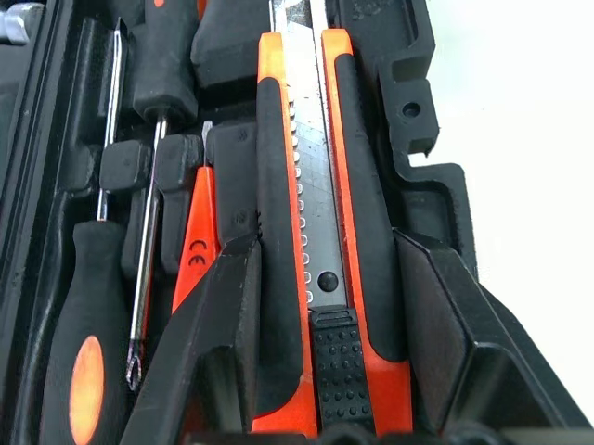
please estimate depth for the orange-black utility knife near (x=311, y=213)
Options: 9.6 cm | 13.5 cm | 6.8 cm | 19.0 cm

9.6 cm

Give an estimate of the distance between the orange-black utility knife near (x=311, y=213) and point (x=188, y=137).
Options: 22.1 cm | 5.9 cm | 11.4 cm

5.9 cm

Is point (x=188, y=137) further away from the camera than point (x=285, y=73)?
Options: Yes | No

Yes

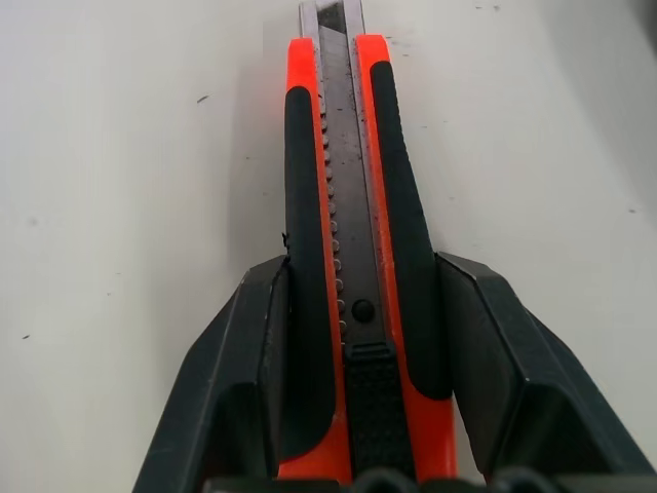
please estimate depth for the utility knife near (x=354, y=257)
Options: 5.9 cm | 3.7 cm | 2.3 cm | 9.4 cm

9.4 cm

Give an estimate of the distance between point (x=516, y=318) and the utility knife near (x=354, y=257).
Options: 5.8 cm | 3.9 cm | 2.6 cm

3.9 cm

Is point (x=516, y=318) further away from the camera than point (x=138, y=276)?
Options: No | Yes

No

